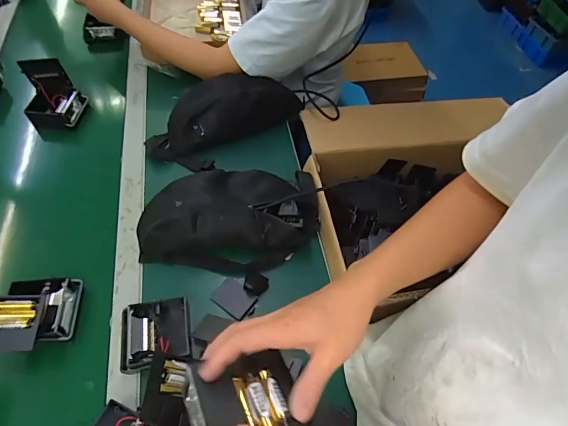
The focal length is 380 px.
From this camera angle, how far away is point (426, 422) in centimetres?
30.4

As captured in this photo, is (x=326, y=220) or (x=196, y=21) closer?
(x=326, y=220)

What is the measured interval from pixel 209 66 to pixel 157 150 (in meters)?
0.257

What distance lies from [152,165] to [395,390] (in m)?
0.586

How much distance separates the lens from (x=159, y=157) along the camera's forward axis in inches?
29.19

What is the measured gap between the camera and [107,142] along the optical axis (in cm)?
91.2

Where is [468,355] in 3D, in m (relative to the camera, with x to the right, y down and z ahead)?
(0.149, 0.115, 0.304)

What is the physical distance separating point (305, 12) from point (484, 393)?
0.647 m

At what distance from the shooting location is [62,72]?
82.5 centimetres

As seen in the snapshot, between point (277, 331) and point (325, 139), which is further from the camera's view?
point (325, 139)

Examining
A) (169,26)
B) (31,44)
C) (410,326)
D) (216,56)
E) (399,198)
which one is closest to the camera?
(410,326)

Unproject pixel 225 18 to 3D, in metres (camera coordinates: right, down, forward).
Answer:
(-0.159, -0.530, 1.026)

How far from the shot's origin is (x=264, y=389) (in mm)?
334

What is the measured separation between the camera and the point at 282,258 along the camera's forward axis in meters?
0.626

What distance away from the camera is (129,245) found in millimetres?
633

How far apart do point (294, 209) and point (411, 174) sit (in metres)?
0.336

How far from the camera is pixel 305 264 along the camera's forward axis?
24.65 inches

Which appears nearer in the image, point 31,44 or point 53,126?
point 53,126

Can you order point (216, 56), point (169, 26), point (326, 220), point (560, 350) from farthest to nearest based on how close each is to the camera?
point (169, 26) > point (216, 56) > point (326, 220) > point (560, 350)

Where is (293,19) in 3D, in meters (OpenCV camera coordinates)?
(0.018, -0.356, 0.691)

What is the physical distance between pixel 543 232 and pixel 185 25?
1023 mm

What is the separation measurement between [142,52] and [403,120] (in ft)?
2.014

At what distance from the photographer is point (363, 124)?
32.04 inches
